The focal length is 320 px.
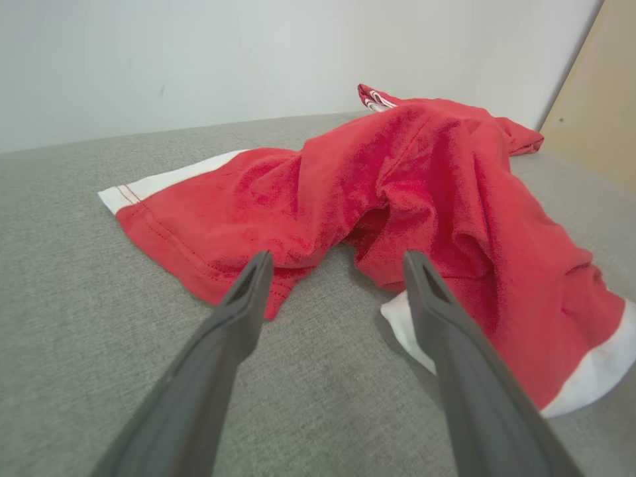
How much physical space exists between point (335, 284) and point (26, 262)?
0.168 meters

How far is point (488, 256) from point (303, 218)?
0.322 feet

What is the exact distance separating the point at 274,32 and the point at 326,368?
21.34 inches

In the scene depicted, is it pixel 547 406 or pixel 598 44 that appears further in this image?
pixel 598 44

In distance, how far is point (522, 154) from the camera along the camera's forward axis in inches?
16.88

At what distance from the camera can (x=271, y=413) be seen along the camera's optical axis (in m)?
0.134

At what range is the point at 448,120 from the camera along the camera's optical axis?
0.162 m

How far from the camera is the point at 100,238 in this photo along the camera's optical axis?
0.193 meters

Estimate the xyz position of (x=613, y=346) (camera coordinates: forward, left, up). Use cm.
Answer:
(14.1, -14.1, -5.1)

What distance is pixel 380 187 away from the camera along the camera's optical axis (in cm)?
17.1

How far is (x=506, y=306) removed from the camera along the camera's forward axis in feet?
0.447

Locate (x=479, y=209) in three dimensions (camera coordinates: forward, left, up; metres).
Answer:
(0.152, -0.078, 0.014)

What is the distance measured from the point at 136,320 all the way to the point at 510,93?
1157 mm

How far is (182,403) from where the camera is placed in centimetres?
6.1

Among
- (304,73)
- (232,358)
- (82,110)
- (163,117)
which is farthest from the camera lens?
(304,73)

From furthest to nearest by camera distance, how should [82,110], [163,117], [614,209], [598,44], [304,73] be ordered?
[598,44]
[304,73]
[163,117]
[82,110]
[614,209]

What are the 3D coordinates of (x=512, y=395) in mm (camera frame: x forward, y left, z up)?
(57, -37, -30)

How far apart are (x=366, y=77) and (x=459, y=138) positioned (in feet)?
1.863

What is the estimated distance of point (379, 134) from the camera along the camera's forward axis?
16.7 centimetres

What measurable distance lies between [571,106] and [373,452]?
1.278 metres

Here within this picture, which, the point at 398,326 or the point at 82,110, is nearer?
the point at 398,326

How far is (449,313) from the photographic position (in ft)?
0.254

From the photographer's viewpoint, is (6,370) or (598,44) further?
(598,44)
